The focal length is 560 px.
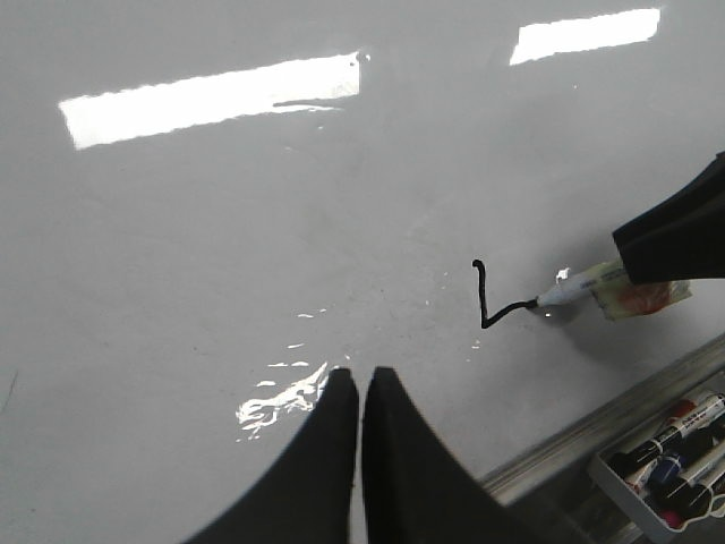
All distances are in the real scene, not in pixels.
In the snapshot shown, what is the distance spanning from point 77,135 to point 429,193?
0.177 m

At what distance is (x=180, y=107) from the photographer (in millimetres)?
264

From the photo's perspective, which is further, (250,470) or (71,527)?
(250,470)

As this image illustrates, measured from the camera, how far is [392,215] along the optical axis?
0.302 metres

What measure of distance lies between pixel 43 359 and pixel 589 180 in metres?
0.324

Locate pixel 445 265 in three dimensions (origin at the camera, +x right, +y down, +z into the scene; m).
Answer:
(0.046, 0.009, 0.310)

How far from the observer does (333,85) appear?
300 millimetres

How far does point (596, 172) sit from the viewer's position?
1.225ft

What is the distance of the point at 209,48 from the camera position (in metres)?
0.274

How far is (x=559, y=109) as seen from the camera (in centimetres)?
36.9

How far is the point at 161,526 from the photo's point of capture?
229mm

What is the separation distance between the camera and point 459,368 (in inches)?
11.80

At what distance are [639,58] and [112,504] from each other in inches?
16.94

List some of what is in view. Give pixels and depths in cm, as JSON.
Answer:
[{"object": "strokes", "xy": [484, 304], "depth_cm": 31.5}]

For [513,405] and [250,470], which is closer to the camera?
[250,470]

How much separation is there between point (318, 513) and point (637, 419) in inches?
13.37

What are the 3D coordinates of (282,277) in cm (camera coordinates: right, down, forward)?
(-3.9, 1.3, 27.0)

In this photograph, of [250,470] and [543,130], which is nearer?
[250,470]
